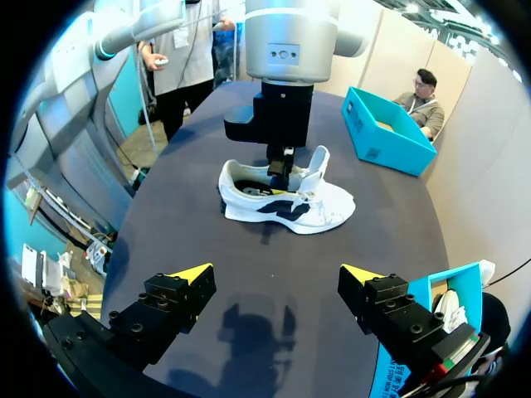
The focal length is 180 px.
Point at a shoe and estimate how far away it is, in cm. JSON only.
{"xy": [314, 206], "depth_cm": 33.2}
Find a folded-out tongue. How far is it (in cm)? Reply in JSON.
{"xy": [312, 180], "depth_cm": 28.3}
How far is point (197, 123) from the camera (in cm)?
55.3
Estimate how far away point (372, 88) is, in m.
1.682
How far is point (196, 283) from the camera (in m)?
0.086
